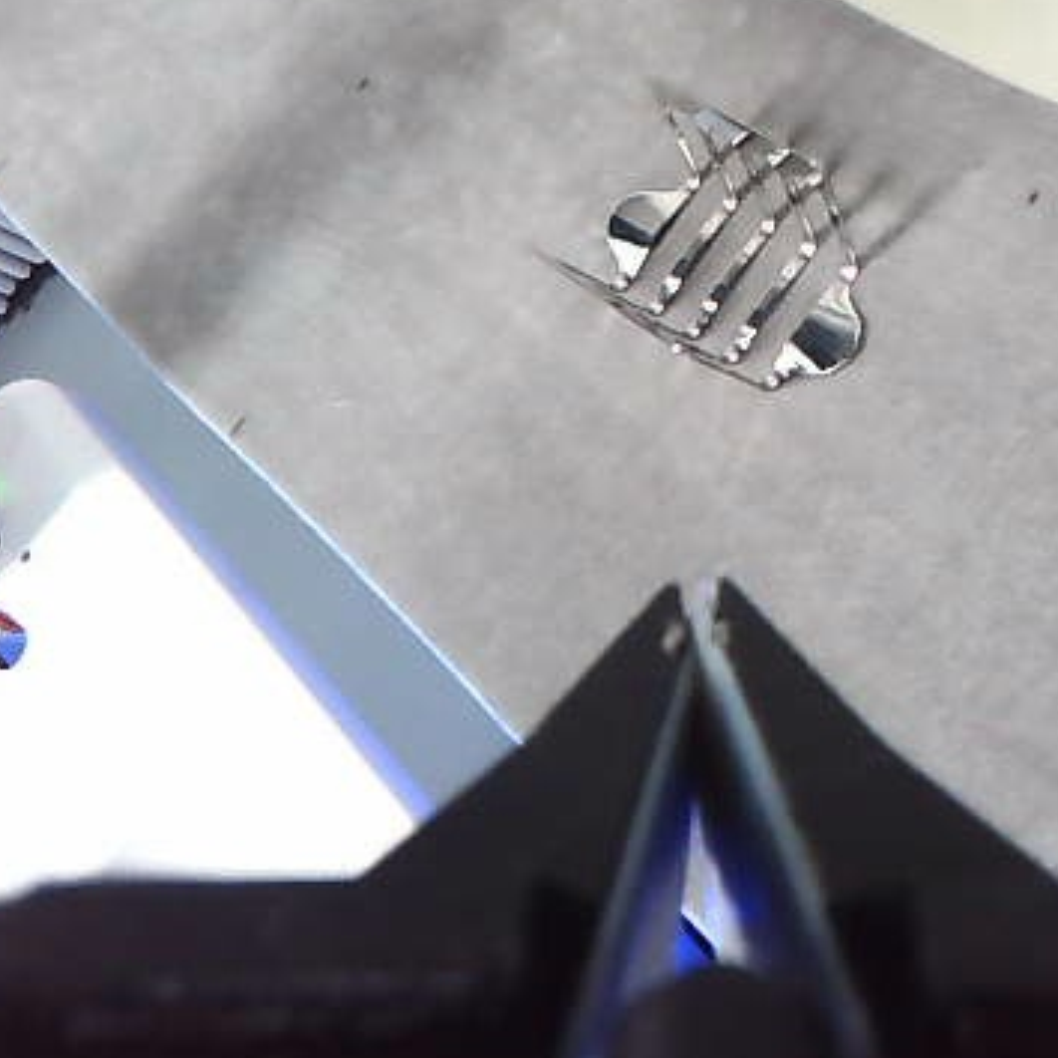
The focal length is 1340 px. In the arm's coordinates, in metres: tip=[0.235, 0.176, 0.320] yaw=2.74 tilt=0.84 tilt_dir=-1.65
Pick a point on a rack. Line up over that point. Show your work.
Rack: pixel (739, 240)
Spot straight below the gripper: (1039, 866)
Offset right in the picture ≈ -0.085 m
Offset up in the picture ≈ 0.213 m
Picture right, in the arm's axes = (cos(yaw), sin(yaw)) = (cos(2.74), sin(2.74)) = (-0.920, 0.391)
Picture up, in the arm's axes = (-sin(yaw), cos(yaw)) = (-0.391, -0.920)
Move = offset right · picture right + offset up · picture up = -0.085 · (-0.920, 0.391) + 0.213 · (-0.391, -0.920) = (-0.005, -0.229) m
New position = tip + move = (0.235, 0.176) + (-0.005, -0.229) = (0.230, -0.053) m
Distance to move = √((-0.005)² + (-0.229)²) = 0.229 m
Lined up before moving (within 0.02 m)? 0.229 ≥ 0.02, so no
